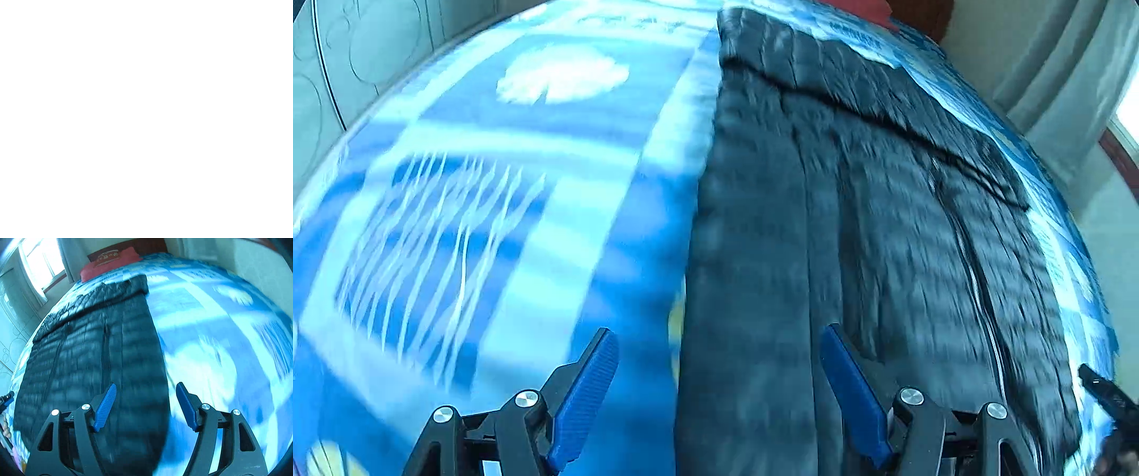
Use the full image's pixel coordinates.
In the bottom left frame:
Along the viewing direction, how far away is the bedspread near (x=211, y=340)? 0.17 meters.
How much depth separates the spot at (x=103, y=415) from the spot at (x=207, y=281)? 0.23 meters.
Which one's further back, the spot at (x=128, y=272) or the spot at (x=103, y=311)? The spot at (x=128, y=272).
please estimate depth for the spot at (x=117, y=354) 0.18 meters.
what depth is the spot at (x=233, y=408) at 0.10 meters.
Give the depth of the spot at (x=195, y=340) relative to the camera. 0.17 meters.
